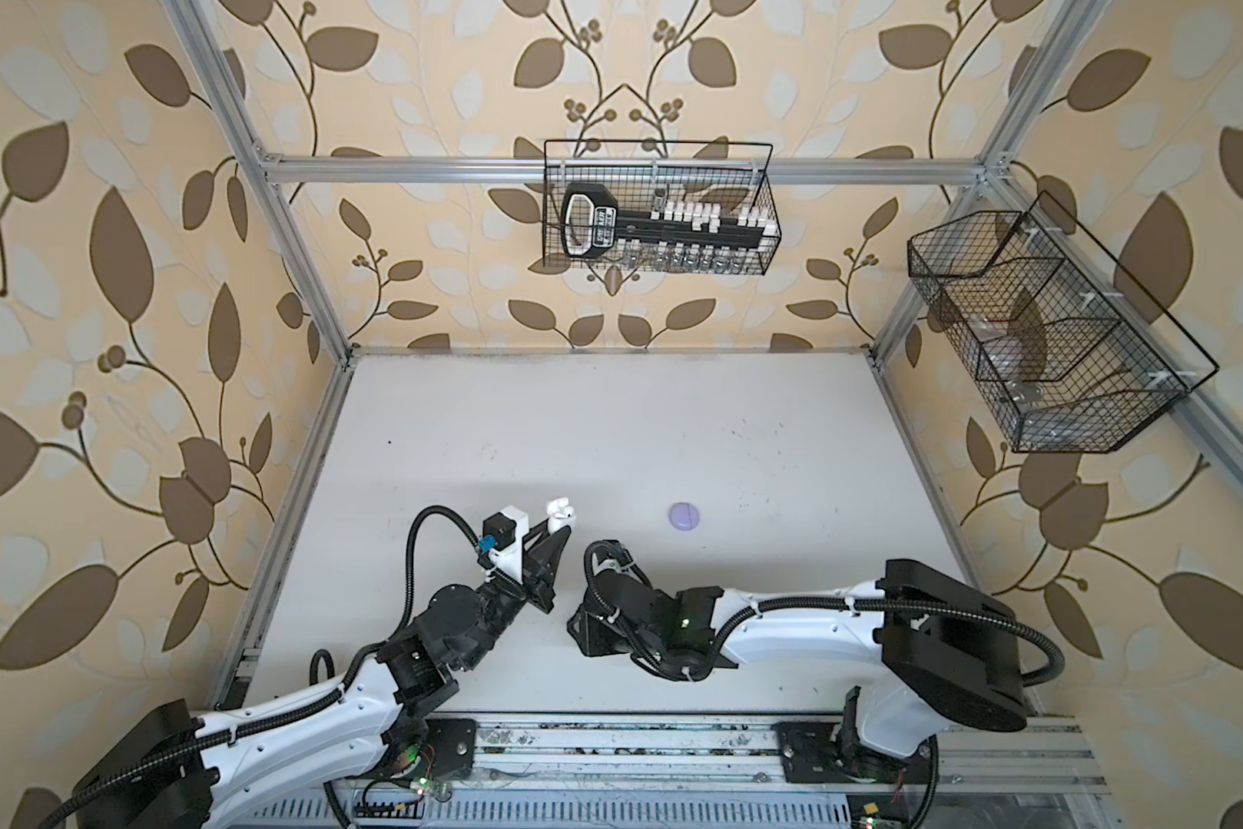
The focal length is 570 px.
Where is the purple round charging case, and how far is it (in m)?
(685, 516), 0.964 m
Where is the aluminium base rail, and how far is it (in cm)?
(511, 754), 76.3 cm
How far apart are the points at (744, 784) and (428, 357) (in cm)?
94.1
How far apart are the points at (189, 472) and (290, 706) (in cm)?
43.4
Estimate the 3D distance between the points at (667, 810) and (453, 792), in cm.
27.2
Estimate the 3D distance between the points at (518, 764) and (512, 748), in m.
0.023
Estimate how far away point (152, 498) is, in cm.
73.7
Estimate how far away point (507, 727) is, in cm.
77.9
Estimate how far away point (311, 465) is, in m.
1.086
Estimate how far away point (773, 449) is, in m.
1.069
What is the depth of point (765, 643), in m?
0.537
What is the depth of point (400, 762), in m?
0.656
